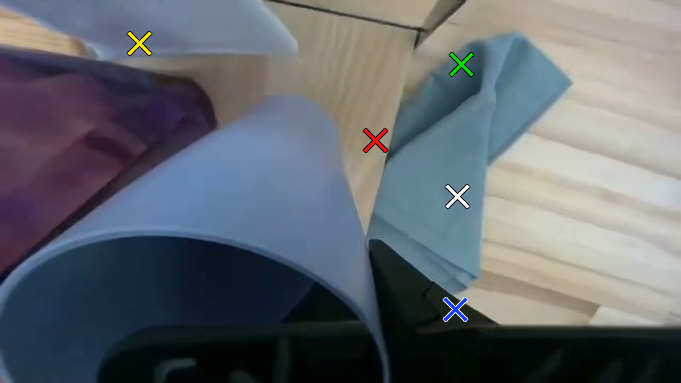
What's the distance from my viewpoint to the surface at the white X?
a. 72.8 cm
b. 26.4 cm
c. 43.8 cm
b
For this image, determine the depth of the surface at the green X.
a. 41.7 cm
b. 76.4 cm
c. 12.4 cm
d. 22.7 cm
d
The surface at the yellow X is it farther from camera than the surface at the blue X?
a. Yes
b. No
a
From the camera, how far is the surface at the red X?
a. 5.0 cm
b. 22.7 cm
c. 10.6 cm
b
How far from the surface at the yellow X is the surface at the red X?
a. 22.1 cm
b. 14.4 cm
b
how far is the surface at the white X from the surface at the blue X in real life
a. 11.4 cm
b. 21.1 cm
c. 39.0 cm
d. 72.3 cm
b
